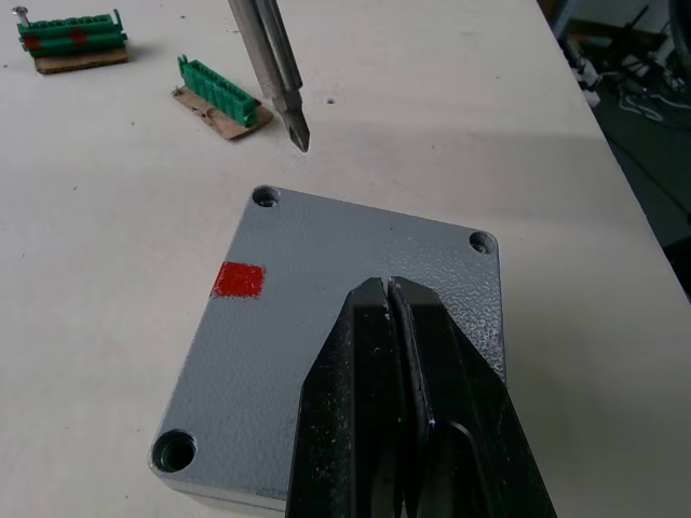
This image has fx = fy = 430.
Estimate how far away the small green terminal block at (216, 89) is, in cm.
22.3
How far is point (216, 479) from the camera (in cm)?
7.8
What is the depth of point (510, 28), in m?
0.318
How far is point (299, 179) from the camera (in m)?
0.201
